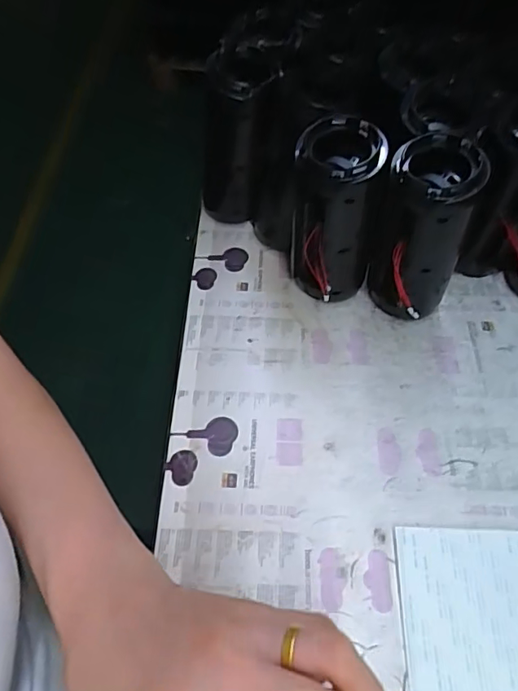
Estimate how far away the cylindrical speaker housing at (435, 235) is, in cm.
40.3
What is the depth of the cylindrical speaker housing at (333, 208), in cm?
41.6
